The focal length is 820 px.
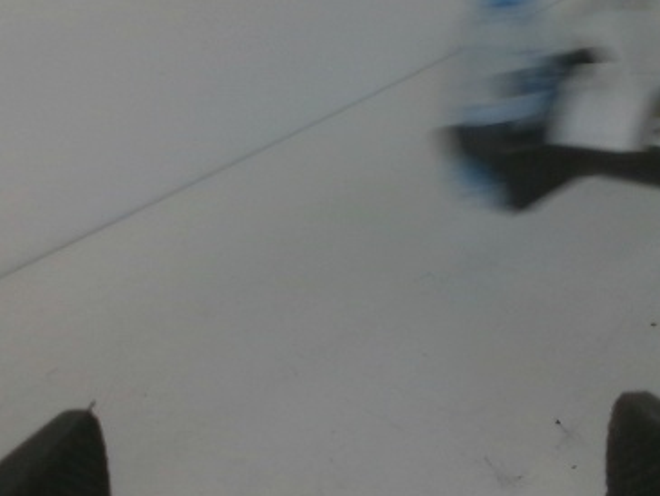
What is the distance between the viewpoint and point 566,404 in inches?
19.98

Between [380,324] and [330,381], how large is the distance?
56 millimetres

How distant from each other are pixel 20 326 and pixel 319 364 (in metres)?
0.236

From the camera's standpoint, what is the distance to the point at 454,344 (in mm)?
550

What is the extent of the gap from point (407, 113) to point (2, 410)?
40.7 centimetres

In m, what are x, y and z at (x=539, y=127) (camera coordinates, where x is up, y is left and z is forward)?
(0.068, -0.118, 0.459)

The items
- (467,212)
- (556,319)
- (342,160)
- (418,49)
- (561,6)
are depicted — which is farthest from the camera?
(561,6)

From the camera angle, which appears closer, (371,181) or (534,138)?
(534,138)

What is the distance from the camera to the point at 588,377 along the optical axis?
1.701 feet

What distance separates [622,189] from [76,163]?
0.420 meters

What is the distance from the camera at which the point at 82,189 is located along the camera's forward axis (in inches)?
25.59

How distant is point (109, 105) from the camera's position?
618 millimetres

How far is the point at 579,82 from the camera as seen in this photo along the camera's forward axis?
0.430m

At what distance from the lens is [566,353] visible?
0.533 metres

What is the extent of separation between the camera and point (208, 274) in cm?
63.0

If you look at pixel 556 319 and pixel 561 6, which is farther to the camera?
pixel 561 6

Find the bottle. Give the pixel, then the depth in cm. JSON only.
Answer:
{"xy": [498, 71], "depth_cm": 48.3}

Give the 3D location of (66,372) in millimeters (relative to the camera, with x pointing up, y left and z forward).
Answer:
(-88, 187, 585)
